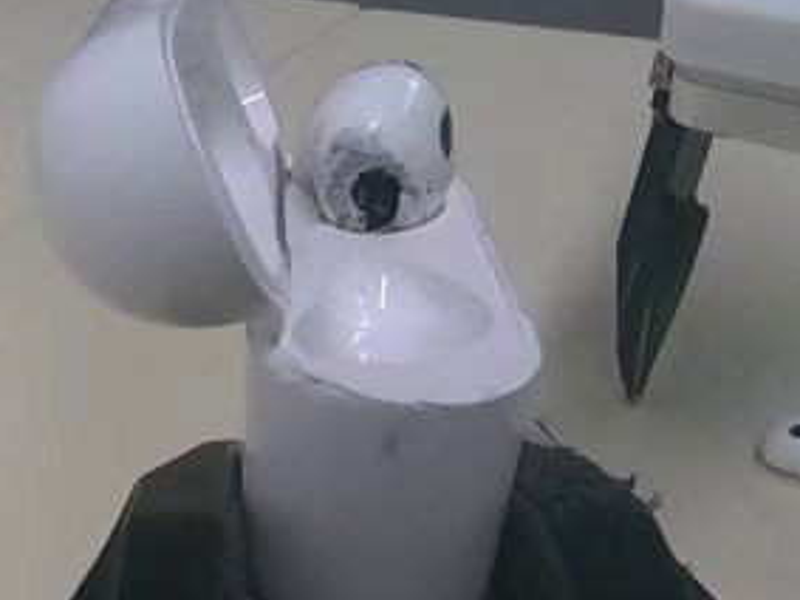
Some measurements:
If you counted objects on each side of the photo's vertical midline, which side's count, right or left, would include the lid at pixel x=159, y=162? left
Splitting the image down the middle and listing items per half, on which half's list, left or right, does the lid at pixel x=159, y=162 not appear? right
